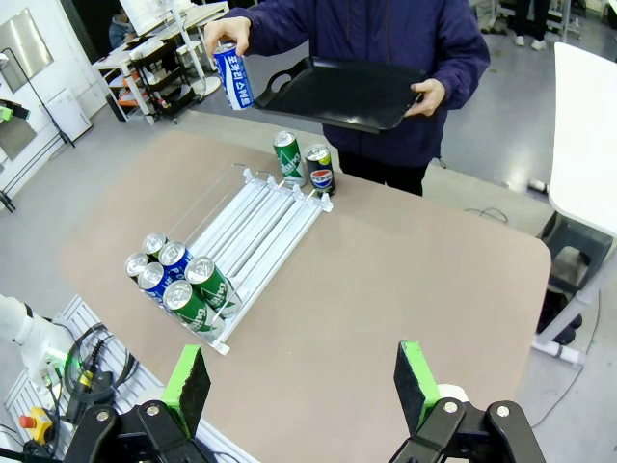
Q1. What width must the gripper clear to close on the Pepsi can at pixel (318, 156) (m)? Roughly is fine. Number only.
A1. 0.05

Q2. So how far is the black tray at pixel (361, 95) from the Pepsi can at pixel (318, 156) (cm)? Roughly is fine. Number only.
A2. 15

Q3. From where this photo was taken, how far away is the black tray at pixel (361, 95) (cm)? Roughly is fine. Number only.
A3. 66

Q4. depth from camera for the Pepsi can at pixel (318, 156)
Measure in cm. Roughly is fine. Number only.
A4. 69

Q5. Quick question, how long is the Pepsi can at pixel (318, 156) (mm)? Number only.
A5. 104

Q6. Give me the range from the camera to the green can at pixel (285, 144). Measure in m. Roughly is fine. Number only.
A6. 0.71

